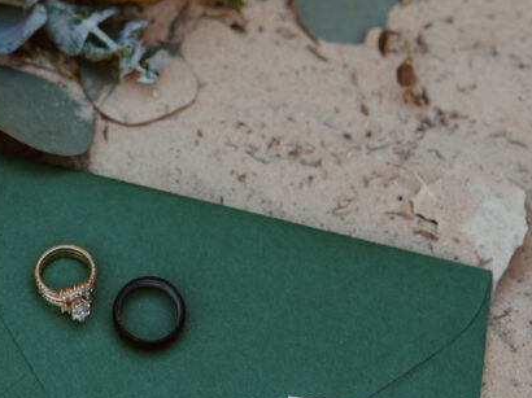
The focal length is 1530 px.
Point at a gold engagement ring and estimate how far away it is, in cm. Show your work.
Position in the image: (74, 293)
Edge pixels: (56, 246), (79, 319)
Apparent span = √((79 - 56)² + (319 - 246)²) = 77 px
Actual span ≈ 2.1 cm
Distance = focal length × actual span / apparent span = 1530 × 2.1 / 77 = 41.7 cm
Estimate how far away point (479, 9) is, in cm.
50.1
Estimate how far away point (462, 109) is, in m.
0.48
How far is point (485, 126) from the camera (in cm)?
47.8
